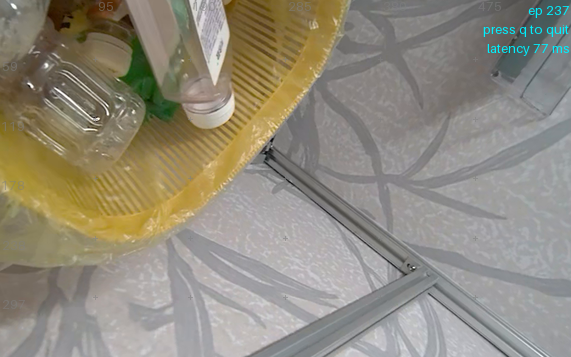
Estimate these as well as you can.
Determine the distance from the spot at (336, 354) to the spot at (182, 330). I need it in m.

0.172 meters

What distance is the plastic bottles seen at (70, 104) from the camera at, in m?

0.250 meters

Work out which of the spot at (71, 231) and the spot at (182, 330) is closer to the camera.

the spot at (71, 231)

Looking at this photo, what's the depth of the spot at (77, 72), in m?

0.253 meters

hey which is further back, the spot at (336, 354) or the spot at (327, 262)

the spot at (327, 262)

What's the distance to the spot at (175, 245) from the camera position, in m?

0.519 meters

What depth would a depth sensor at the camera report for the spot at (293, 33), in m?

0.329 meters

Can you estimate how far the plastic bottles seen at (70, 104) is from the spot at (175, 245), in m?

0.297 meters

